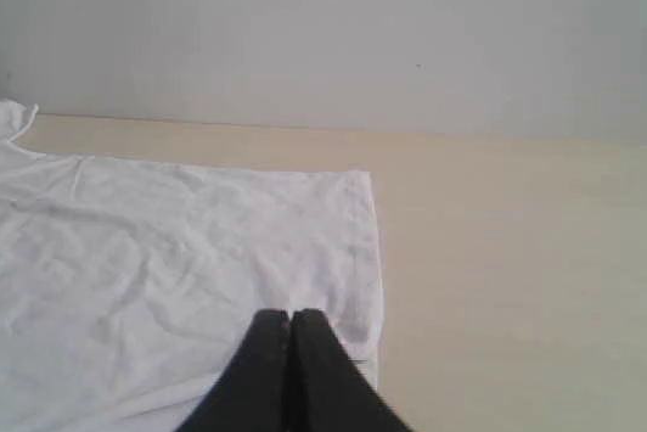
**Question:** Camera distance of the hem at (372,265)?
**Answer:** approx. 0.465 m

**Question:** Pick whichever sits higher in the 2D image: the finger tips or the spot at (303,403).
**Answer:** the finger tips

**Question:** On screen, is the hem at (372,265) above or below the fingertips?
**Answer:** above

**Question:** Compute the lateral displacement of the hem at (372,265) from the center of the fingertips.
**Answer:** right by 0.070 m

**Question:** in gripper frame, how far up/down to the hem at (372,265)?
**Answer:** down by 0.148 m

